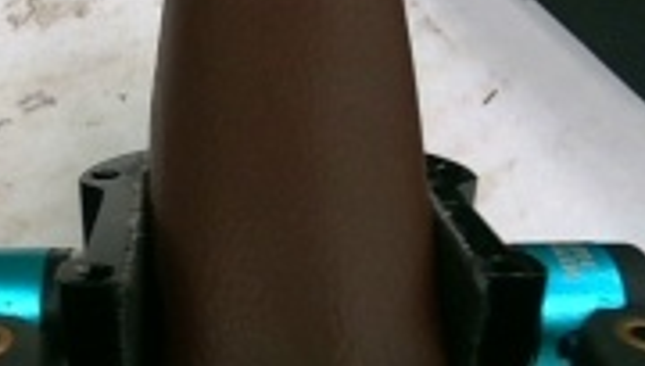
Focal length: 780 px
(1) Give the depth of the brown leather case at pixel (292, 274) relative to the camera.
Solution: 8.4 cm
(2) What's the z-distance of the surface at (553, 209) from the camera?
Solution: 17.9 cm
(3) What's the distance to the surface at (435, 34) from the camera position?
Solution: 20.6 cm
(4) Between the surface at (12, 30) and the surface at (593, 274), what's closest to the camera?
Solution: The surface at (593, 274)
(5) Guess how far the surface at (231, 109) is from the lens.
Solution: 9.3 cm
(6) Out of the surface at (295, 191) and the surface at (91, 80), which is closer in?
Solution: The surface at (295, 191)
